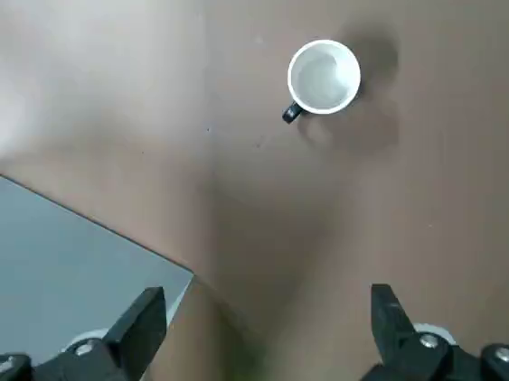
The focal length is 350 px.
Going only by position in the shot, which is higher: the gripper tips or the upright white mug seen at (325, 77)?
the upright white mug seen at (325, 77)

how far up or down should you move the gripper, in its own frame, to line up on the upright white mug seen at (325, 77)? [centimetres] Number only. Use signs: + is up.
14.6

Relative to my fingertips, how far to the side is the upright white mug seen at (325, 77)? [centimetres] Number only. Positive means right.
6.0

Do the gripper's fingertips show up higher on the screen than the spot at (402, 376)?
yes

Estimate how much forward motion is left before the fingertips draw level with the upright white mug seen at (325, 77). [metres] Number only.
0.401

